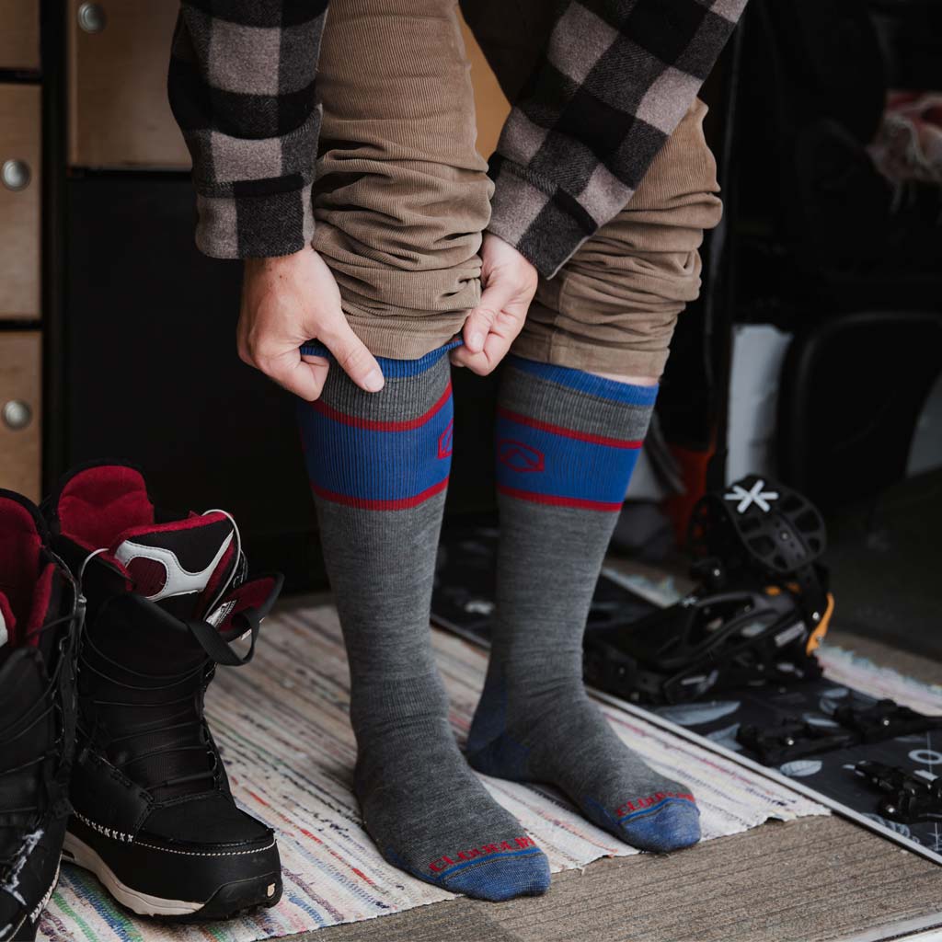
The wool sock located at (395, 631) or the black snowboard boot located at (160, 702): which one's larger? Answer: The wool sock
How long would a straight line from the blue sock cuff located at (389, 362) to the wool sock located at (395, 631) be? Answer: 0.21 m
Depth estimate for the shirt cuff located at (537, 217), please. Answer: 1.41 m
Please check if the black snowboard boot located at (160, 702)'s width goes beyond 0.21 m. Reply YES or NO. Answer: NO
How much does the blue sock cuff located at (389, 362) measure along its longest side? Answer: 0.11 m
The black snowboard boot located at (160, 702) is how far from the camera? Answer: 1.34 m
